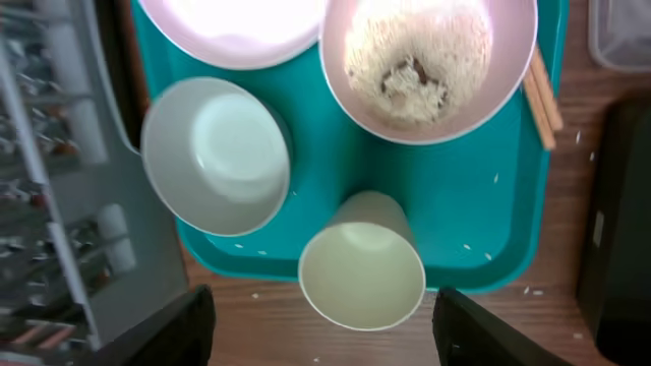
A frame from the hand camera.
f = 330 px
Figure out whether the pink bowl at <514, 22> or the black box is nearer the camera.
The pink bowl, I think.
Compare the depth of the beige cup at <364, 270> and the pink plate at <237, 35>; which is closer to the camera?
Pretty sure it's the beige cup.
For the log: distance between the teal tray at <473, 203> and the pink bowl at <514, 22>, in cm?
Somewhere around 12.8 centimeters.
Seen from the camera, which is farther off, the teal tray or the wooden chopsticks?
My answer is the teal tray.
